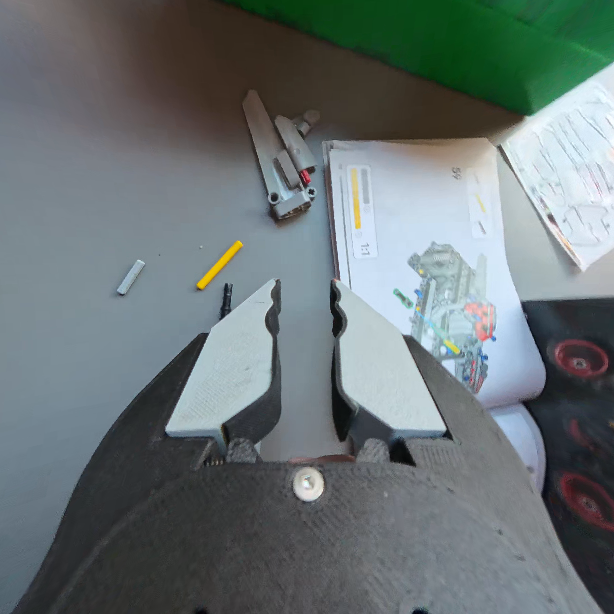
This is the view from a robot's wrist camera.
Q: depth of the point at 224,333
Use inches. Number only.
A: 3.7
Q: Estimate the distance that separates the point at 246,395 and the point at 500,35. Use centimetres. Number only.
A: 23.3
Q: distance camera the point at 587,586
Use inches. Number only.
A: 6.2
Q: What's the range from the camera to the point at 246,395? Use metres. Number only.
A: 0.071
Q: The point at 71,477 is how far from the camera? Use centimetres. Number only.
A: 15.4
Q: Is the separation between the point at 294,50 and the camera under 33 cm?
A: Yes.
